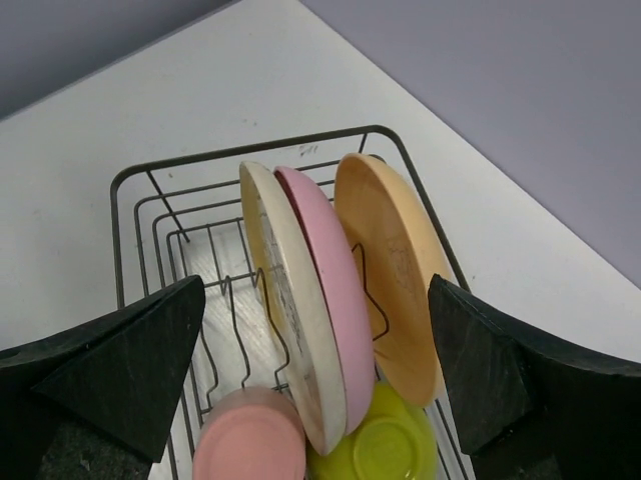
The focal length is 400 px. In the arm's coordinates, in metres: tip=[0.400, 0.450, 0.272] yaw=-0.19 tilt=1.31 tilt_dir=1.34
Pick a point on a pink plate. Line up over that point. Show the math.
Pink plate: at (318, 222)
Going straight down, the gripper lands at: (305, 314)
Error right in the image ≈ 0.007 m
Error up in the image ≈ 0.055 m
Image right, in the arm's axes = (cos(yaw), sin(yaw)) = (cos(-0.19), sin(-0.19)) = (0.982, -0.189)
Image up, in the arm's axes = (-sin(yaw), cos(yaw)) = (0.189, 0.982)
Move = error right · image right + error up · image up = 0.007 · (0.982, -0.189) + 0.055 · (0.189, 0.982) = (0.017, 0.053) m
Goal = tip + move = (0.400, 0.450) + (0.017, 0.053) = (0.417, 0.503) m
Distance to move = √(0.017² + 0.053²) = 0.056 m
Lined up to begin with (within 0.02 m)? 0.056 ≥ 0.02, so no
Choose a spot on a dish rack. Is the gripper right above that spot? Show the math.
Dish rack: at (174, 232)
Going straight down, the gripper lands at: (305, 314)
Error right in the image ≈ -0.123 m
Error up in the image ≈ 0.127 m
Image right, in the arm's axes = (cos(yaw), sin(yaw)) = (cos(-0.19), sin(-0.19)) = (0.982, -0.189)
Image up, in the arm's axes = (-sin(yaw), cos(yaw)) = (0.189, 0.982)
Move = error right · image right + error up · image up = -0.123 · (0.982, -0.189) + 0.127 · (0.189, 0.982) = (-0.097, 0.148) m
Goal = tip + move = (0.400, 0.450) + (-0.097, 0.148) = (0.303, 0.598) m
Distance to move = √((-0.097)² + 0.148²) = 0.177 m
Lined up (within 0.02 m)? 0.177 ≥ 0.02, so no
